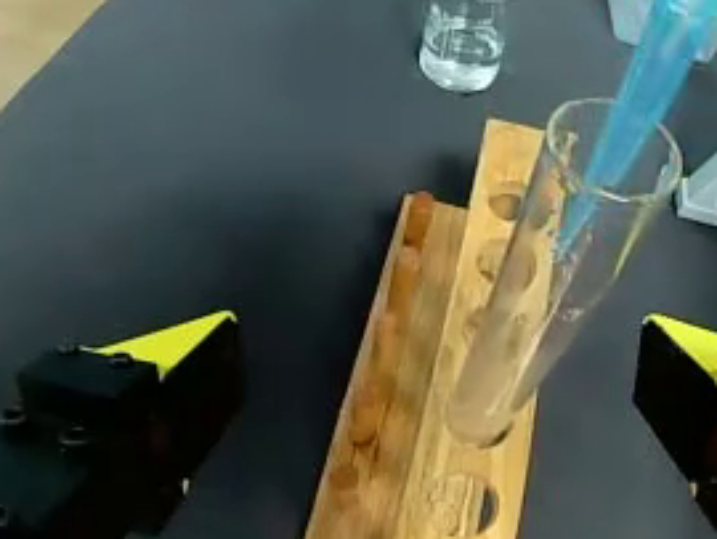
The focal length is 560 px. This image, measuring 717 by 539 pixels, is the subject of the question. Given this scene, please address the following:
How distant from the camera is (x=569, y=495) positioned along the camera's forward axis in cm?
23.5

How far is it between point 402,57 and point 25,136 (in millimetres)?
284

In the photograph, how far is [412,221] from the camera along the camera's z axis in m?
0.27

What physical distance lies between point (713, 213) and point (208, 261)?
30.7 cm

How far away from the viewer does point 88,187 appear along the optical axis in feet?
1.04

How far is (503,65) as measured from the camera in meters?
0.39

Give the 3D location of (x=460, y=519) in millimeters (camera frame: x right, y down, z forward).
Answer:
(39, 110, 223)

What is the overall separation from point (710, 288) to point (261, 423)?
0.858ft

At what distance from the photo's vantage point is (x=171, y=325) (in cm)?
27.8

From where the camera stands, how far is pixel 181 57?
38.1 centimetres

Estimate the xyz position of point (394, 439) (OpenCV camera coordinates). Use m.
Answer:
(0.013, 0.074, 0.236)

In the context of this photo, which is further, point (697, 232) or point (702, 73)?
point (702, 73)

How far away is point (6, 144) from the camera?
12.96 inches

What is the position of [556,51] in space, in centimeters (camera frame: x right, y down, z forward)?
(15.8, -17.1, 40.2)

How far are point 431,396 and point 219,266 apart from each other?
15.8 centimetres

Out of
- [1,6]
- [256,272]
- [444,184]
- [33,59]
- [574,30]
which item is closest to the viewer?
[256,272]

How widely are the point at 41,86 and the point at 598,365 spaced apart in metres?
0.41

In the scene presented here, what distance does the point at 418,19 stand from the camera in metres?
0.41

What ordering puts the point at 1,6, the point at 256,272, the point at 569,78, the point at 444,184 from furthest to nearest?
the point at 1,6 > the point at 569,78 > the point at 444,184 > the point at 256,272

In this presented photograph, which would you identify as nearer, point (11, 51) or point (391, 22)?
point (391, 22)

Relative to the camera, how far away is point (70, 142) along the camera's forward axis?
1.096 ft

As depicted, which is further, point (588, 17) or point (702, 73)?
point (588, 17)

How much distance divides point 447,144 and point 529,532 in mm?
236
